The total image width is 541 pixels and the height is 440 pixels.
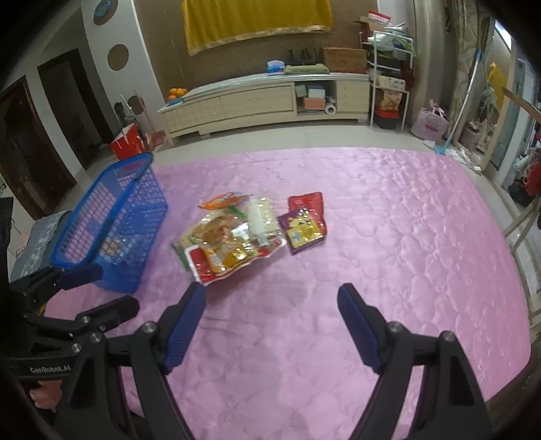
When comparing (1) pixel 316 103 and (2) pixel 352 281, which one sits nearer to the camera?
(2) pixel 352 281

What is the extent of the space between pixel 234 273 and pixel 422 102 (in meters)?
1.761

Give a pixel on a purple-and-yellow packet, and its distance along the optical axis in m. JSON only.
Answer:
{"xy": [304, 229], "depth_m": 0.304}

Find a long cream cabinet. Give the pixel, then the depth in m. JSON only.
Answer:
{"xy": [264, 97], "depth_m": 1.279}

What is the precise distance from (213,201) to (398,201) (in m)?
0.321

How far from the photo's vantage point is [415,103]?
1073 mm

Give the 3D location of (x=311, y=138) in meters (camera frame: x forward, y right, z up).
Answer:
(1.294, 0.274, 0.623)

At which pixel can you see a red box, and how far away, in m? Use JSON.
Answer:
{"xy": [127, 141], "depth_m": 1.240}

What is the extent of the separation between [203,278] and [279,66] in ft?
4.931

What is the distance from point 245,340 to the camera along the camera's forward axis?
0.229m

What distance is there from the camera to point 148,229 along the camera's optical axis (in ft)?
1.081

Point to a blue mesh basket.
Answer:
(148, 206)

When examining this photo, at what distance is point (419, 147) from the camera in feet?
3.724

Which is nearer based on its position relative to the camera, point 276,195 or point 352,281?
point 352,281

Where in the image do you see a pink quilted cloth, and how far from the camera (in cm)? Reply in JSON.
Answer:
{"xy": [389, 237], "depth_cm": 28.6}

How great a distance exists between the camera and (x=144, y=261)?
0.319 meters

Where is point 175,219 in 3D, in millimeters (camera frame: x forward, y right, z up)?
(377, -188, 20)

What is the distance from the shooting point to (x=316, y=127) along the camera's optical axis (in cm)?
137.6

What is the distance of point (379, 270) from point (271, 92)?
56.65 inches

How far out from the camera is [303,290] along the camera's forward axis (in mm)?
260

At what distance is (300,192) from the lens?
37.1 cm

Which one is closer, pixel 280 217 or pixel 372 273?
pixel 372 273

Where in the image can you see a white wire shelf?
(372, 84)
